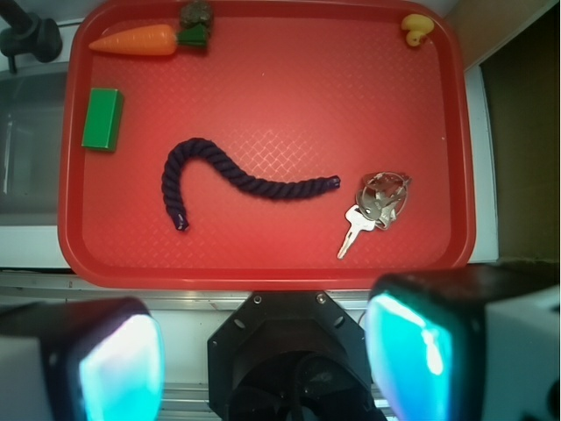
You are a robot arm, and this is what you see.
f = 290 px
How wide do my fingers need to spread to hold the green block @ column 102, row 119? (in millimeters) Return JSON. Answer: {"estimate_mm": 32}
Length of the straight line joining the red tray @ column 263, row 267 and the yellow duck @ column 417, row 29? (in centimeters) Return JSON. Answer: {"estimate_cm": 29.5}
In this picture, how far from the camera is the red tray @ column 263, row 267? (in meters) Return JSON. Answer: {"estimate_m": 0.278}
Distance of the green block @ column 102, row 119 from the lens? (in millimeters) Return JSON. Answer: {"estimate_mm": 268}
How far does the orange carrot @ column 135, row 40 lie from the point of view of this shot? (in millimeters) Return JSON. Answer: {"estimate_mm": 275}
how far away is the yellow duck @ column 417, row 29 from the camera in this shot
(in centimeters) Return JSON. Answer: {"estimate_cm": 28.7}
